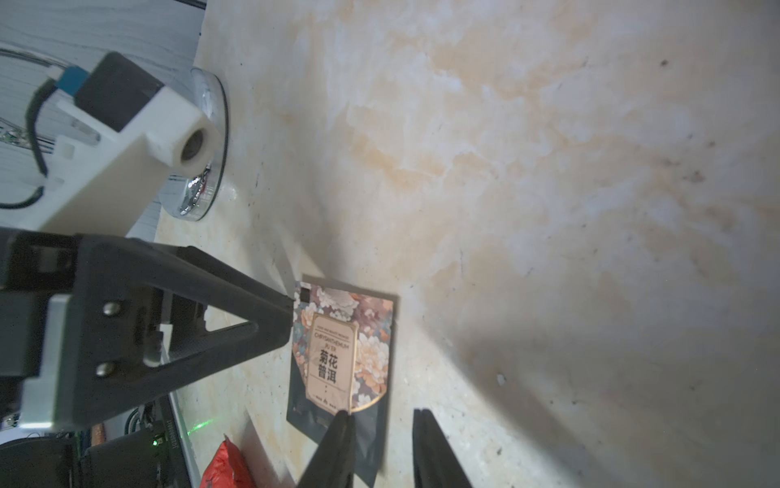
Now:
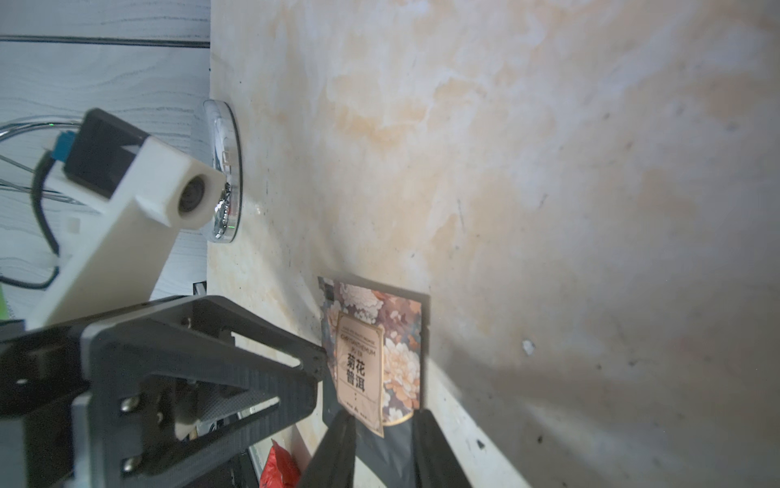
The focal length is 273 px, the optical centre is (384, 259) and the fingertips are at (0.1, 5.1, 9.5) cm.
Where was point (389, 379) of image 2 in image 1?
[360, 369]
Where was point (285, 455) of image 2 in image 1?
[235, 452]
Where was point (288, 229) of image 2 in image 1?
[277, 229]
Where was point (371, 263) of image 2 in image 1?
[368, 283]
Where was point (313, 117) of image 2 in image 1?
[327, 133]
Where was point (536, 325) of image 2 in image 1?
[509, 364]
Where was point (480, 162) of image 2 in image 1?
[484, 227]
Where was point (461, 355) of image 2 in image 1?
[444, 378]
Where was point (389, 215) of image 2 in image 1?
[394, 246]
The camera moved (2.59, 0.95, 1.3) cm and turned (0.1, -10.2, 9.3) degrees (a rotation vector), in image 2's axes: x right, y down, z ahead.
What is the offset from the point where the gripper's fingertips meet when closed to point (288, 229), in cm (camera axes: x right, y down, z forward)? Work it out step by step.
Match in image 1: (277, 229)
Lens distortion: small
With the camera's turn undone = (277, 229) rotated by (-0.1, 10.2, -9.3) degrees = (327, 244)
Disparity in x = 327 - 288 = 39 px
Pixels from centre = 327 - 384 = -57 px
Depth = (focal length * move right - pixels from centre * move ahead) / disparity = (273 * 2.59 - (-57) * 1.3) / 39 = (707.07 - (-74.1)) / 39 = 781.17 / 39 = 20.0 cm
Right of the camera ≈ -7.1 cm
Down from the camera ≈ -2.0 cm
Offset = (right, down, depth) - fingertips = (-7.1, -2.0, 20.0) - (0.1, 5.1, 9.5) = (-7.2, -7.1, 10.5) cm
Between the fingers? no
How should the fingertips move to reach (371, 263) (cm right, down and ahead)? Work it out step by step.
Match in image 1: (368, 283)
Lens distortion: small
With the camera's turn undone = (368, 283) rotated by (-0.1, 10.2, -9.3) degrees = (421, 282)
Disparity in x = 421 - 371 = 50 px
Pixels from centre = 421 - 384 = 37 px
Depth = (focal length * move right - pixels from centre * move ahead) / disparity = (273 * 2.59 - 37 * 1.3) / 50 = (707.07 - 48.1) / 50 = 658.97 / 50 = 13.2 cm
Right of the camera = (x - centre x) * depth / focal length = (371 - 384) * 13.2 / 273 = -0.6 cm
Down from the camera = (y - centre y) * depth / focal length = (263 - 259) * 13.2 / 273 = 0.2 cm
Offset = (right, down, depth) - fingertips = (-0.6, 0.2, 13.2) - (0.1, 5.1, 9.5) = (-0.7, -4.9, 3.7) cm
Between the fingers? no
